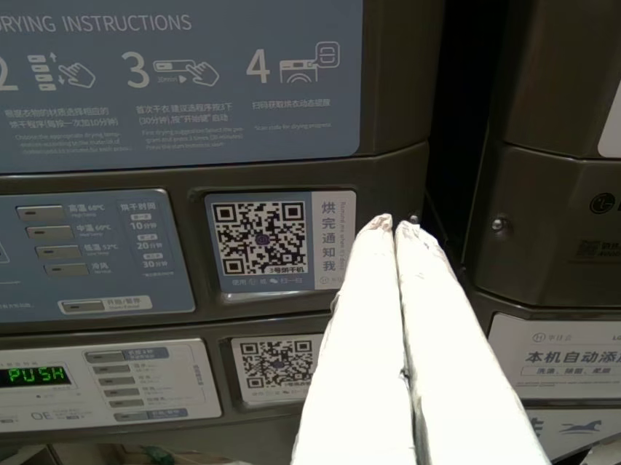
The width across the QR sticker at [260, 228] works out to 6.2 cm.
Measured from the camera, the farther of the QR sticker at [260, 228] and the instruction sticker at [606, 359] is the instruction sticker.
